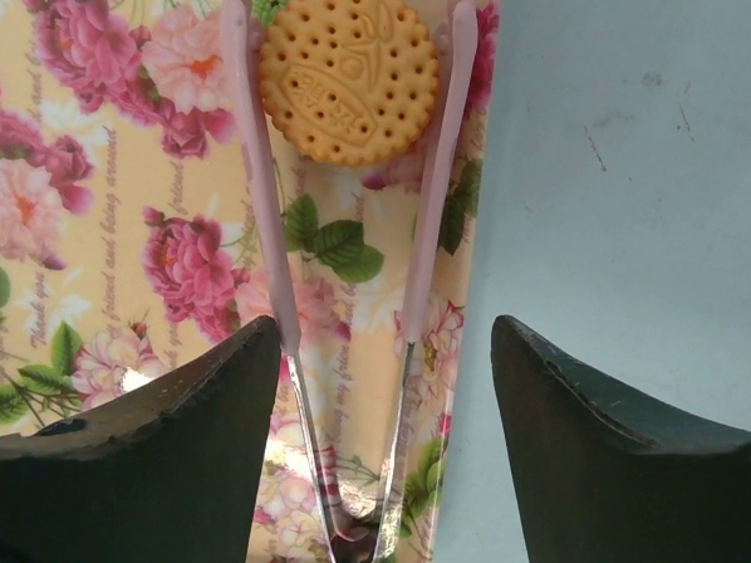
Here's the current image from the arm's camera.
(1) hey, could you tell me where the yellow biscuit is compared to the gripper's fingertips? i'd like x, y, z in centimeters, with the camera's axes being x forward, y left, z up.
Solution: (-0.8, 0.9, 6.9)
